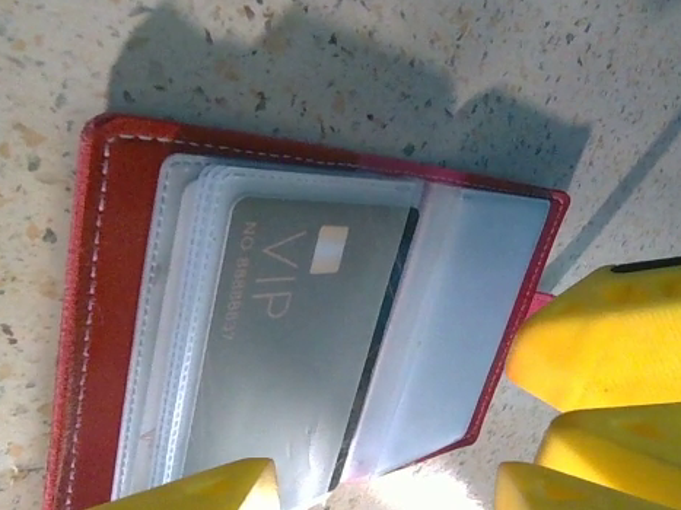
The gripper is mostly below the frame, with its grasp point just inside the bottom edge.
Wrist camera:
Depth-wise, along the approach, the grey card at [305, 327] lies in front of the fingers by 4.0cm.
Seen from the wrist camera, the grey card at [305, 327] is offset from the fingertips by 1.8cm to the left.
Looking through the wrist camera, the vertical separation between the gripper's forward line and the grey card at [305, 327] is 0.7cm up.
